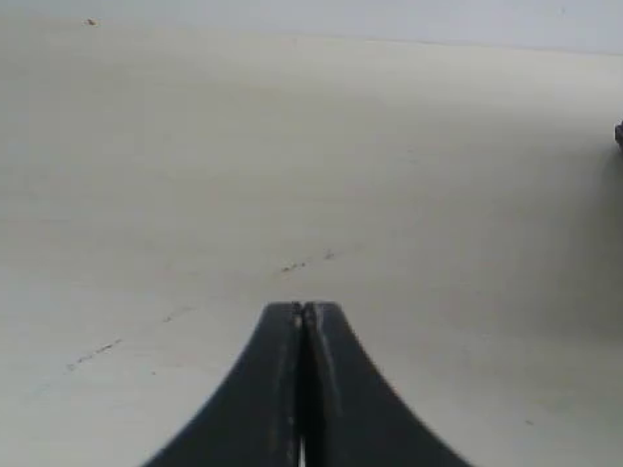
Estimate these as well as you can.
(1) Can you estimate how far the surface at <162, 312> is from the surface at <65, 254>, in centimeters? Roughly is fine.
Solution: 8
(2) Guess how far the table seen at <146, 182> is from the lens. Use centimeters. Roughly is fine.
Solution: 45
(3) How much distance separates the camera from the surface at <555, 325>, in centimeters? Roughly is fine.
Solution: 36
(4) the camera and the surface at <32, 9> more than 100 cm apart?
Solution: No.
